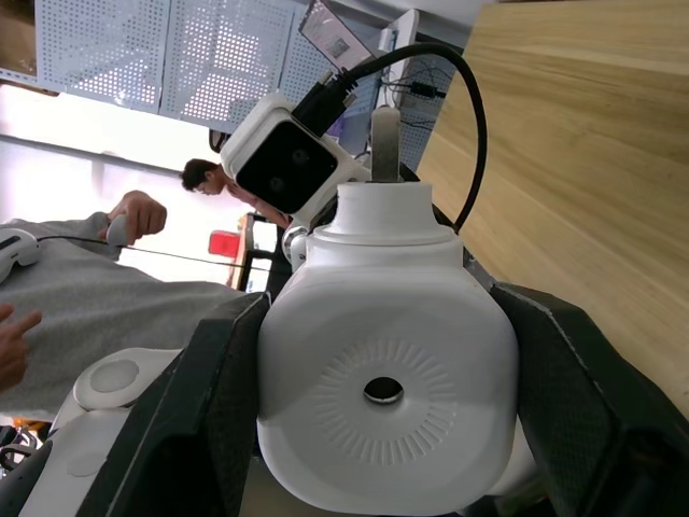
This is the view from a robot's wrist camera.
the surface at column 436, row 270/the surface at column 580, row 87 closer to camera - the surface at column 436, row 270
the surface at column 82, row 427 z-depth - 300 mm
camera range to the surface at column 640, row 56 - 345 mm
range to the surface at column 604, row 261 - 343 mm
